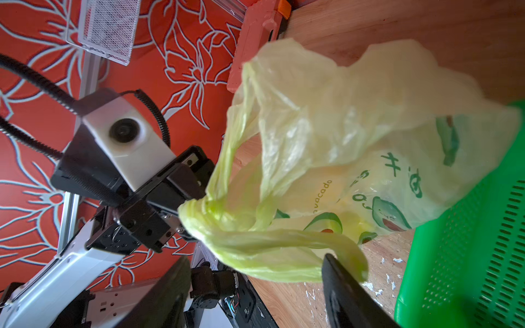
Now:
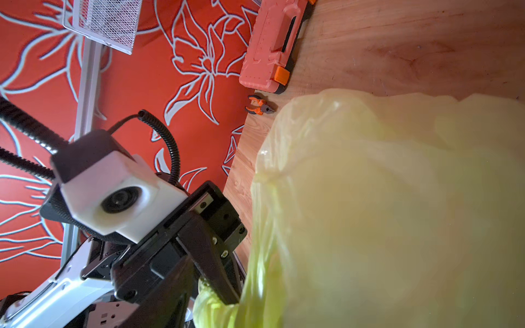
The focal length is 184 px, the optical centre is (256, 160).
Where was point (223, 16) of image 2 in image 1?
[210, 31]
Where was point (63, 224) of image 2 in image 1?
[58, 229]
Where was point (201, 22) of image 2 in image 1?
[190, 37]
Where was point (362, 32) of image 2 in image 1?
[327, 39]
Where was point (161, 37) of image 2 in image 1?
[154, 51]
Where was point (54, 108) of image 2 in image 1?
[53, 116]
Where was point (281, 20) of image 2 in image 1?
[261, 33]
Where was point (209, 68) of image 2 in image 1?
[198, 77]
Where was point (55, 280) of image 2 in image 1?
[60, 256]
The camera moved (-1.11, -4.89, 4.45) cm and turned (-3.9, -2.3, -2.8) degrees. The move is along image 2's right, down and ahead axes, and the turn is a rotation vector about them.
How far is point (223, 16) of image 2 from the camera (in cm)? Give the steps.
Match in image 1: (210, 31)
Lens distortion: small, but non-square pixels can throw off triangulation
Estimated depth ~ 56.4 cm
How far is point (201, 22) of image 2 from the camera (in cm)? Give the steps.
Match in image 1: (190, 37)
Lens distortion: small, but non-square pixels can throw off triangulation
Estimated depth ~ 54.1 cm
